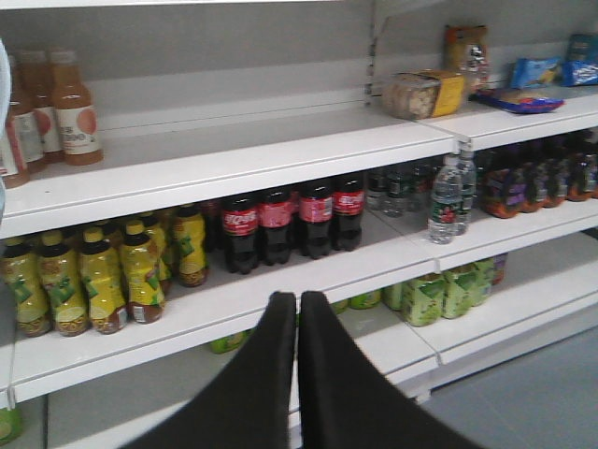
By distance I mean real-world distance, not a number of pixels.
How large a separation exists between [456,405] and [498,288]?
1.243 feet

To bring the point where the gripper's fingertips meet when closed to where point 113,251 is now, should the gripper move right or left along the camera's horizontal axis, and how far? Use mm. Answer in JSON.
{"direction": "left", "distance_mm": 325}

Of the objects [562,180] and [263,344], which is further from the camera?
[562,180]

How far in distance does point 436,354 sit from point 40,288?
0.92 meters

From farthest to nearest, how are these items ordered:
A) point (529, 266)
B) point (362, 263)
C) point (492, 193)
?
point (529, 266)
point (492, 193)
point (362, 263)

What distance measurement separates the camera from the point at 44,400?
3.407 feet

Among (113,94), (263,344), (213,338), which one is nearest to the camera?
(263,344)

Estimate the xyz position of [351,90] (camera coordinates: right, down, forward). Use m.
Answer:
(0.142, -0.311, 1.205)

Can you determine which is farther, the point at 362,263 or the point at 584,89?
the point at 584,89

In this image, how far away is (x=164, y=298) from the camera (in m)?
0.95

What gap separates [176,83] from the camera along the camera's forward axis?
1.02m

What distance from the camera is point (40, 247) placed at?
2.643ft

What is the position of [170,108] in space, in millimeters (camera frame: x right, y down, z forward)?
(-282, -226, 1032)

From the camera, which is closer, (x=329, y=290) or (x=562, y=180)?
(x=329, y=290)

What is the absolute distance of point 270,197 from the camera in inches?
39.42

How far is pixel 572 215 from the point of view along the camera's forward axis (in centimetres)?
129.0

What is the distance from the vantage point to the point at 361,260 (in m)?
1.10

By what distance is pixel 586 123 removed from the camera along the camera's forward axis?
1094 millimetres

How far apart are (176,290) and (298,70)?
1.933 feet

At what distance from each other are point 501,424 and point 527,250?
0.64 metres

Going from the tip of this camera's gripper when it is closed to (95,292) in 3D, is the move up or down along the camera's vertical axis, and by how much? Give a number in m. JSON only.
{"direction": "down", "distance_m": 0.116}

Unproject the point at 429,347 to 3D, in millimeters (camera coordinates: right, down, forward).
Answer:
(340, 355, 1193)

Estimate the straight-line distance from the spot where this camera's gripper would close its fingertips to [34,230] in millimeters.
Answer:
675

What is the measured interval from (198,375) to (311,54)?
816 mm

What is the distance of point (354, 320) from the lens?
128.4 cm

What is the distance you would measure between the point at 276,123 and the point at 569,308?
1014 mm

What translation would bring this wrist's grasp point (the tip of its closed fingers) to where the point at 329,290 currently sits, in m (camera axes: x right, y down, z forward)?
(0.069, 0.144, 0.874)
